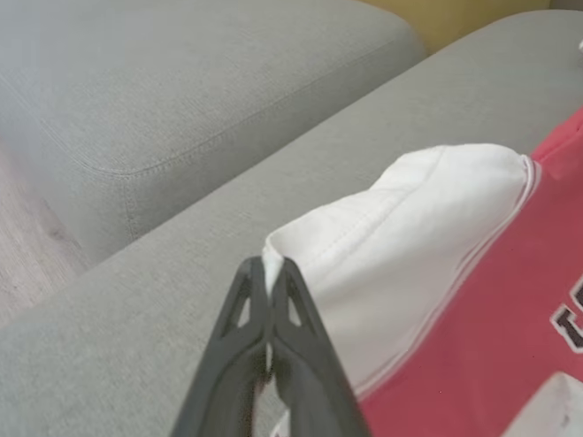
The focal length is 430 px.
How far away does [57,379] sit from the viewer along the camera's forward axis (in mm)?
233

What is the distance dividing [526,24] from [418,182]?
1.725 ft

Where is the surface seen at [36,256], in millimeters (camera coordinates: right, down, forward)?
(-514, 77, 836)

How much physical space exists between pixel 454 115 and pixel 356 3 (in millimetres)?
414

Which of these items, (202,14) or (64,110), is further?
(202,14)

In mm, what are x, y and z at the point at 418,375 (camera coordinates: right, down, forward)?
(61, 76, 209)

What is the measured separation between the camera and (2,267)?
821mm

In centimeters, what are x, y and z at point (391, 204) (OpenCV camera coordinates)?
(3.2, -0.4, 14.3)

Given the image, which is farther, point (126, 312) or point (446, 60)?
point (446, 60)

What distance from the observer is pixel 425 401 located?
201mm

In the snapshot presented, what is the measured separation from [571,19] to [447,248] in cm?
56.2

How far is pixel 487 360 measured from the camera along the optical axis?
21.3cm

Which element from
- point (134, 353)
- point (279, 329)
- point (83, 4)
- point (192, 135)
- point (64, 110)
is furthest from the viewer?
point (83, 4)

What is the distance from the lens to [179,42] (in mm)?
600

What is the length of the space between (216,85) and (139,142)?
123mm

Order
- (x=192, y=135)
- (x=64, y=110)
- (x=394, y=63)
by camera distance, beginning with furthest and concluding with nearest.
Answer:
(x=394, y=63) > (x=64, y=110) > (x=192, y=135)

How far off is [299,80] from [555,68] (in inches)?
10.75

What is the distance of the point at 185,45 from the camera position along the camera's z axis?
591 millimetres

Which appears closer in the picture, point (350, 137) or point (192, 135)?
point (350, 137)

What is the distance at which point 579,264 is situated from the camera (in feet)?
0.822

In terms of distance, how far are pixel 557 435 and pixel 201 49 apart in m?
0.562

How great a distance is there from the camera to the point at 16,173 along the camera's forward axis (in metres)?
1.046

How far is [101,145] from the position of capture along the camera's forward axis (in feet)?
1.565
